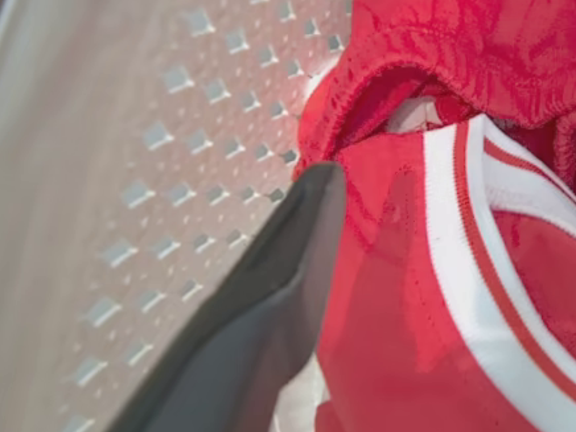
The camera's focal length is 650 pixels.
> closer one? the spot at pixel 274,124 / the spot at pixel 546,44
spot at pixel 546,44
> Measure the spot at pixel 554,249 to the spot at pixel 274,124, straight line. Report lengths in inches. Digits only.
3
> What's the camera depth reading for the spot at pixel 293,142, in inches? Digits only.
7
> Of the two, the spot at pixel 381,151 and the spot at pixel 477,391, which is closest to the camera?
spot at pixel 477,391
